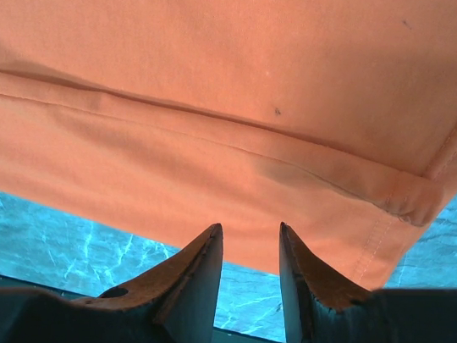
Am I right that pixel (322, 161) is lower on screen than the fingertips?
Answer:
no
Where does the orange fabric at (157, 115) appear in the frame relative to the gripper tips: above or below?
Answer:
above
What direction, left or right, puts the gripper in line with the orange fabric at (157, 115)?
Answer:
left
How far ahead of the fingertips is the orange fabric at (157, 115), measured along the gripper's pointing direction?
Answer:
0.049 m
